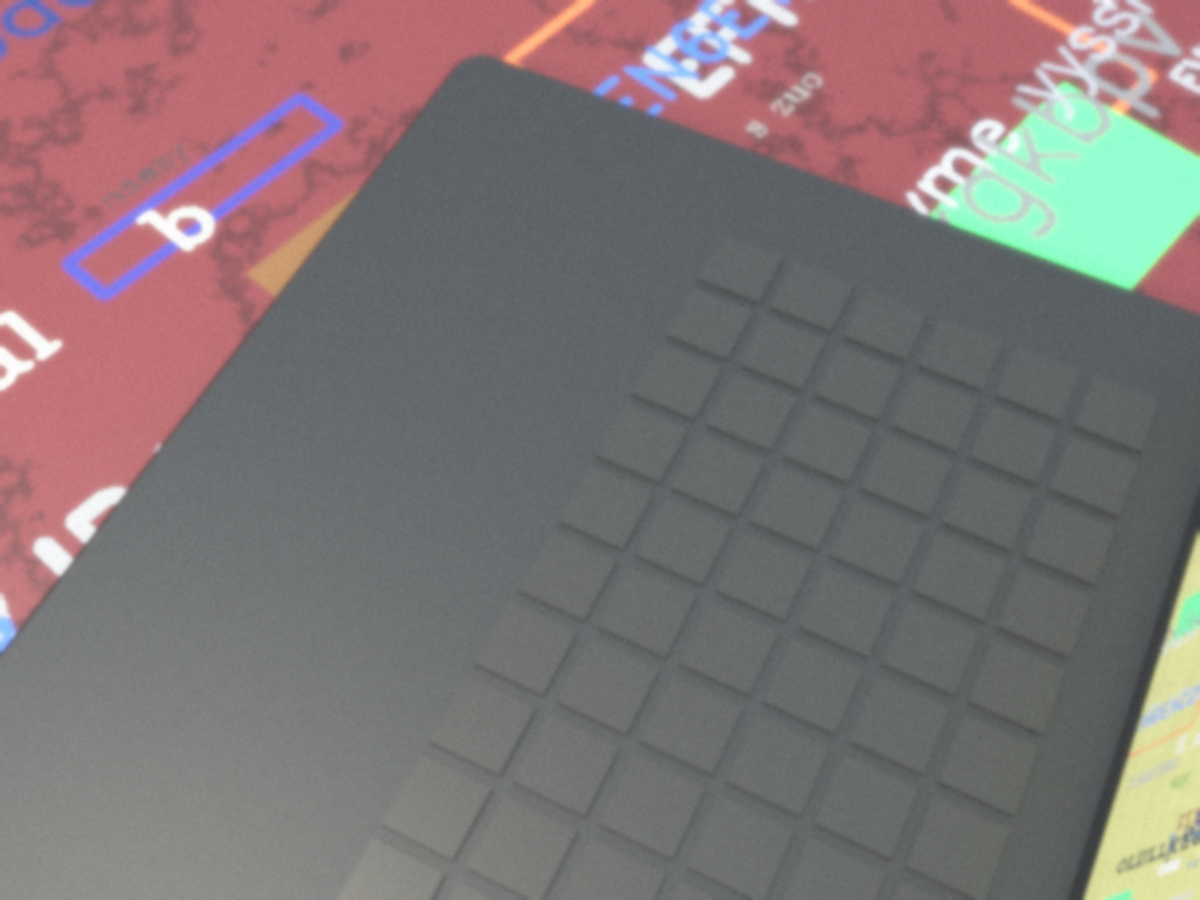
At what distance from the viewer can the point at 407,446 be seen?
13.23 inches

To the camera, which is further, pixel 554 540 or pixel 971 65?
pixel 971 65

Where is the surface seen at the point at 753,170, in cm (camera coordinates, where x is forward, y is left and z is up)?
(38.3, -4.0, 7.2)

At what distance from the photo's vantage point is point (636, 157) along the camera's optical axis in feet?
1.26

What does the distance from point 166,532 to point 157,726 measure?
0.04 meters

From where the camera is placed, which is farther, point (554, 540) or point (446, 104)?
point (446, 104)

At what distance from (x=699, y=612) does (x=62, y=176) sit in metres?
0.21

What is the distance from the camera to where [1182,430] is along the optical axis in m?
0.34

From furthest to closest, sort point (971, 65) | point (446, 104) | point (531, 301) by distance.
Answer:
point (971, 65)
point (446, 104)
point (531, 301)

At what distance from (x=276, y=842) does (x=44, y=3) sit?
269 mm

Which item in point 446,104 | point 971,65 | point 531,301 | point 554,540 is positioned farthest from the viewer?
point 971,65

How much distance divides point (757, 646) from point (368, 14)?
228 millimetres

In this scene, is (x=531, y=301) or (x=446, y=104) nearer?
(x=531, y=301)

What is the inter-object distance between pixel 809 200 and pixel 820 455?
0.08 meters

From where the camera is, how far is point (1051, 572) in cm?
32.2

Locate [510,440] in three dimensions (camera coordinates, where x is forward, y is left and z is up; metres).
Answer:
(0.337, 0.020, 0.002)

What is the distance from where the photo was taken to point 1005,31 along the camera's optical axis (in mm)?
429

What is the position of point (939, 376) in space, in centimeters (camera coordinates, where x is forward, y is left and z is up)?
(34.9, -8.0, 1.7)

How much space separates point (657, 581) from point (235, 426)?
10.4 centimetres

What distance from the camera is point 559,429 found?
0.34 m

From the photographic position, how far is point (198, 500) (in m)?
0.33

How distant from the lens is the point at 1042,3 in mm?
436

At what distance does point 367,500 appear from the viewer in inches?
12.92
